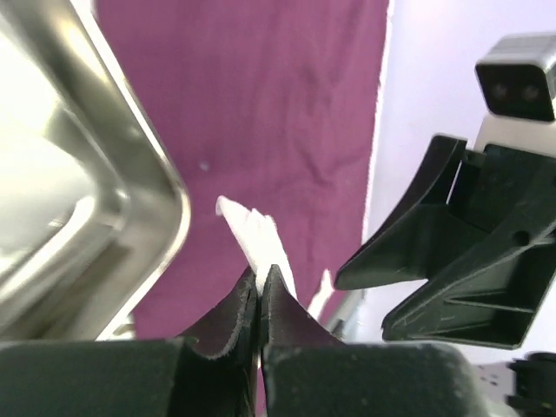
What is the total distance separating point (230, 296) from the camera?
0.103 meters

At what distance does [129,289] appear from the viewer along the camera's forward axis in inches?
6.96

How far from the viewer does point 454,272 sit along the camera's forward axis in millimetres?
168

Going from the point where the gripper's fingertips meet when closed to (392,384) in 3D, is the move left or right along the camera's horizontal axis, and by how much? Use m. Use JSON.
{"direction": "right", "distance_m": 0.018}

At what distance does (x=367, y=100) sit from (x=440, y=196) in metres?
0.454

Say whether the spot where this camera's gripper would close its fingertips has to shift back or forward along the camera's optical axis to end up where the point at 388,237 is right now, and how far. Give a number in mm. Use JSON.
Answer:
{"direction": "forward", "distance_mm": 59}

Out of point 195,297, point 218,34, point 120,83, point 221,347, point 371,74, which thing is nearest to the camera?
point 221,347

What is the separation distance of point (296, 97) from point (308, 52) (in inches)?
2.20

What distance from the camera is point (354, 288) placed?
210 mm

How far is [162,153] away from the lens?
17.3 cm

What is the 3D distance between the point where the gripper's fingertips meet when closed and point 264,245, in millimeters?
20

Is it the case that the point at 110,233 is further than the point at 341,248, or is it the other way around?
the point at 341,248

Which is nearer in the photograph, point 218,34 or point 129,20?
point 129,20

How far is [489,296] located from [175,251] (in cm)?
17.5

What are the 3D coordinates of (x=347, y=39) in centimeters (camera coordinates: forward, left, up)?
(48.2, -9.2, 24.6)

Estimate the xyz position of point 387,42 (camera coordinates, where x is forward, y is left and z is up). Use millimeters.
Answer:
(701, -218, 353)

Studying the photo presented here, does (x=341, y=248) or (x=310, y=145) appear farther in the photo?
(x=341, y=248)

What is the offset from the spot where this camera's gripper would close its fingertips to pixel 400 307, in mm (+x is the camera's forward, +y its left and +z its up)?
(20, -66, -23)

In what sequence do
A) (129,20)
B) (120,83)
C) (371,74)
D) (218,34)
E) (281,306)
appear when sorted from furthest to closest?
1. (371,74)
2. (218,34)
3. (129,20)
4. (120,83)
5. (281,306)

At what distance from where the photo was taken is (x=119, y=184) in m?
0.204

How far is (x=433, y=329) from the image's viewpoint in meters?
0.175

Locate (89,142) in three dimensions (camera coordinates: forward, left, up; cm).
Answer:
(18.4, 10.6, 3.8)

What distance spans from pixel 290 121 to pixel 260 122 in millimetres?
61

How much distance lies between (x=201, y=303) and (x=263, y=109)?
189mm

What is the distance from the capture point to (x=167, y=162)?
0.178m

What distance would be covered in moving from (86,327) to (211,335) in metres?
0.125

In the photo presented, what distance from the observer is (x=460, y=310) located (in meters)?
0.177
